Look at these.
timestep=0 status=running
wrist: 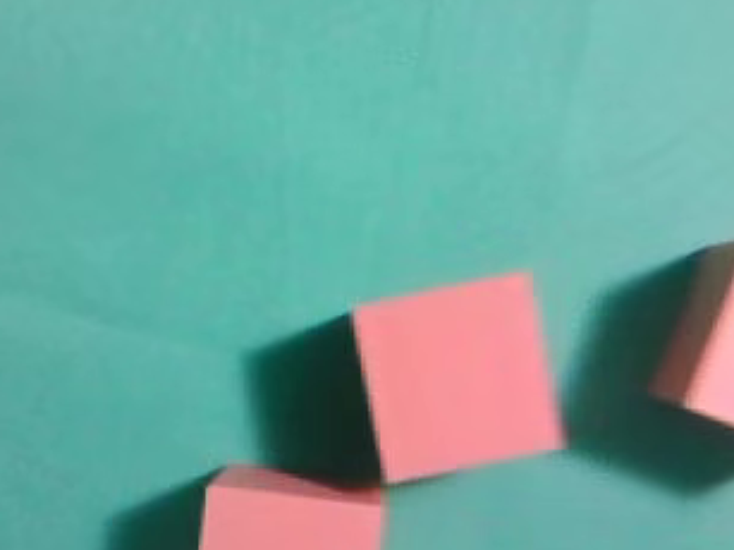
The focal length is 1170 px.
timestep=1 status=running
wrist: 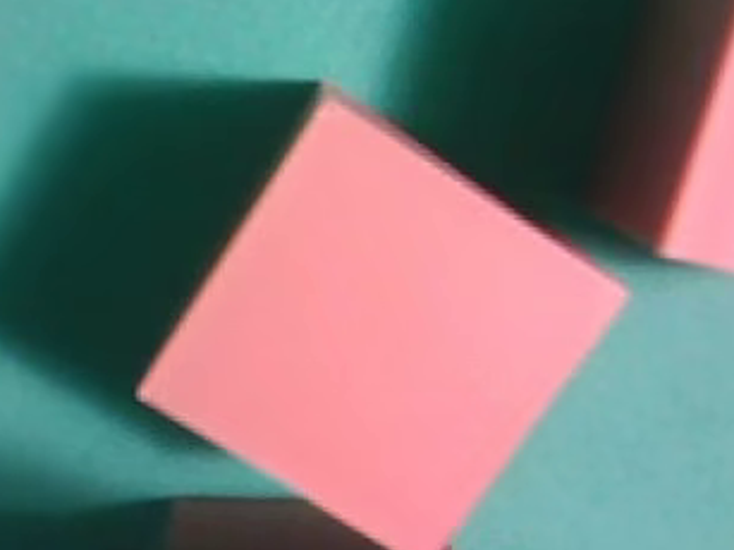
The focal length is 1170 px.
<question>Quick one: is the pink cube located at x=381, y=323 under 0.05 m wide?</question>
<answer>Yes</answer>
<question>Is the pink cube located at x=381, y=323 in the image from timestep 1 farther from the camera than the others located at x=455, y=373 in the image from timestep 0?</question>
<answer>No</answer>
